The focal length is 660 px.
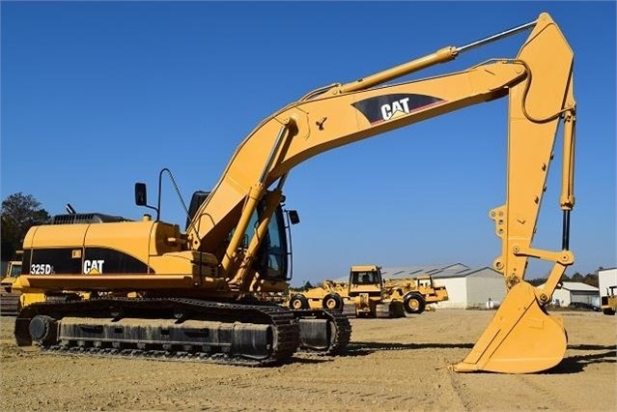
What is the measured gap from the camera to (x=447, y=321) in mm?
28359

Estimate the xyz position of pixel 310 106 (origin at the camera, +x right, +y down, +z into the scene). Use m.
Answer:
(0.03, -1.77, 11.75)

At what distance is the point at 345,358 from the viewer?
1156 cm

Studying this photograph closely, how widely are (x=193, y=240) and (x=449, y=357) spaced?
5003 millimetres

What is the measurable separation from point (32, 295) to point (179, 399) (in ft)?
23.2

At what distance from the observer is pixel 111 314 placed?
12148 millimetres

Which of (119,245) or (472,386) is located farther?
(119,245)

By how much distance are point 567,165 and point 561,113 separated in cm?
82

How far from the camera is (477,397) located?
7.29 meters

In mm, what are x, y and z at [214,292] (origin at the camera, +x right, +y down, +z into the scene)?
(-1691, 1561, 11875)

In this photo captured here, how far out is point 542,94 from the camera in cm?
1023

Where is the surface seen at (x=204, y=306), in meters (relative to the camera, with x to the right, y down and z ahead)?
(-1.75, 1.67, 11.02)

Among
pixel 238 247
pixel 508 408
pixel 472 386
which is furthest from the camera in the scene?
pixel 238 247

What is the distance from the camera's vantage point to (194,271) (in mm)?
11203

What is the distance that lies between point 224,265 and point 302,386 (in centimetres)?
412

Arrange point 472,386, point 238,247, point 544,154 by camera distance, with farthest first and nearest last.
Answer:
point 238,247, point 544,154, point 472,386

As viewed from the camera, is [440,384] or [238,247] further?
[238,247]

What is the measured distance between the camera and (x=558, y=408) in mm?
6742

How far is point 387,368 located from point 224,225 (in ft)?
13.4

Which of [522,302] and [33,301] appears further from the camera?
[33,301]

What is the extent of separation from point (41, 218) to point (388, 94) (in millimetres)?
68328

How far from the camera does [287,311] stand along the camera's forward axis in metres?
11.1

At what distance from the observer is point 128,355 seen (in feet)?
37.9
